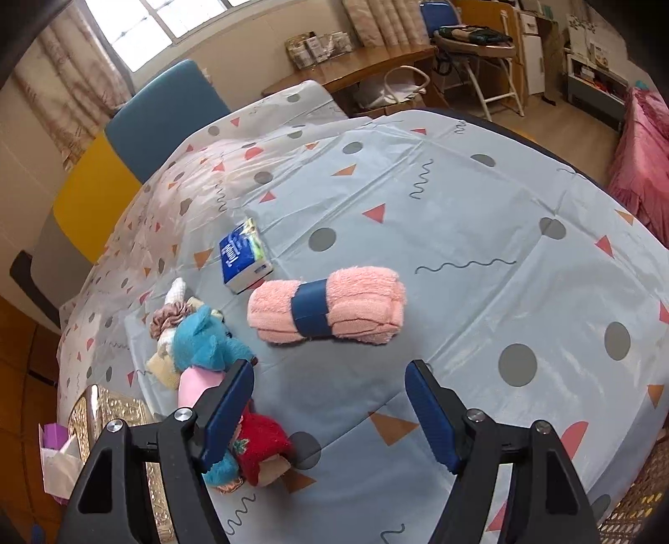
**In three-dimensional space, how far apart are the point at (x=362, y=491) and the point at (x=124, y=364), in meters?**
Just about 0.40 meters.

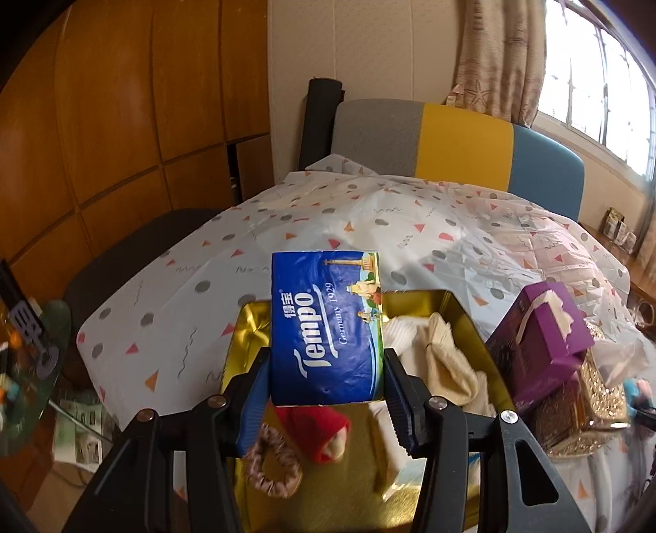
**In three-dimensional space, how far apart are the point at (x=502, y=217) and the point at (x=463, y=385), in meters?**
Just about 0.71 meters.

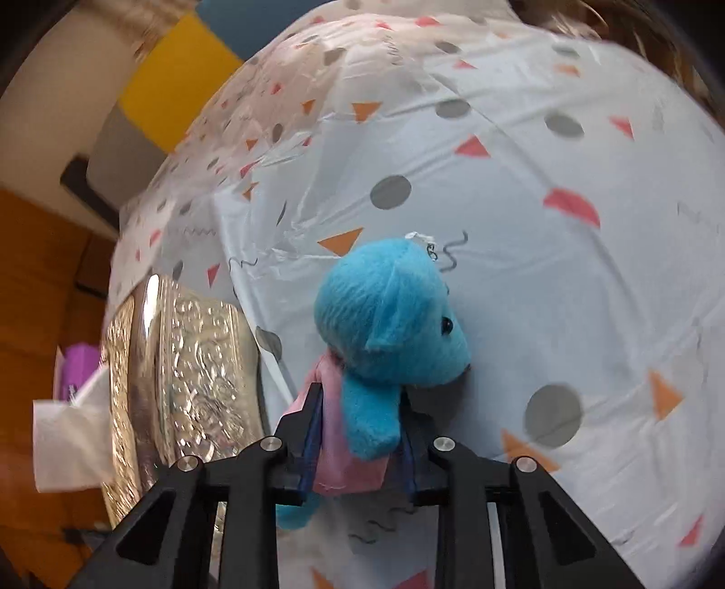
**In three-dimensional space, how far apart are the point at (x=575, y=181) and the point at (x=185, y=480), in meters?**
Just about 0.24 meters.

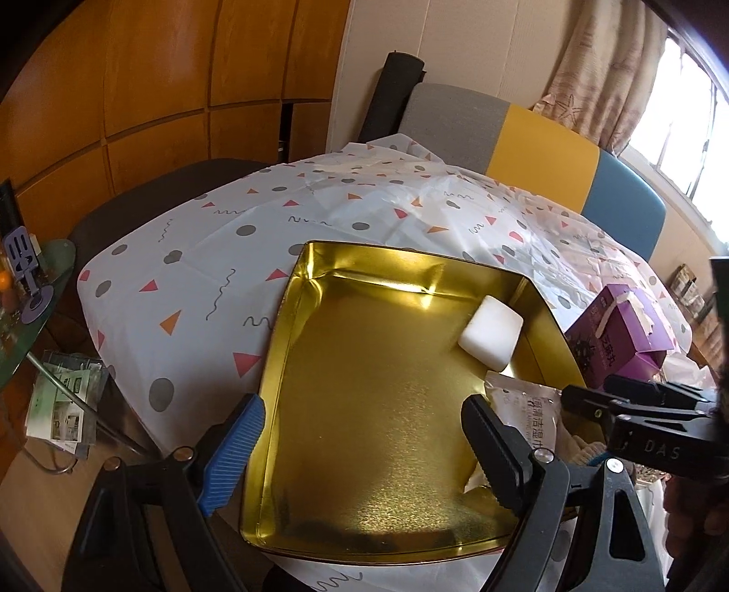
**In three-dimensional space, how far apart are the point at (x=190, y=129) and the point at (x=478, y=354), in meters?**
Just about 1.01 meters.

